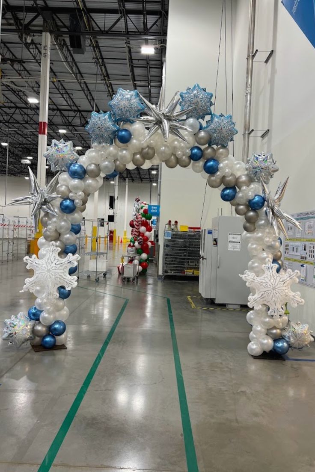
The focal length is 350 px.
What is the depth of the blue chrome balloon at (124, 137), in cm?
478.5
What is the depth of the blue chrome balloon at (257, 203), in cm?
502.0
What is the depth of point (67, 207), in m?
4.93
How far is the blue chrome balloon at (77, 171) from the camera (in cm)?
491.0
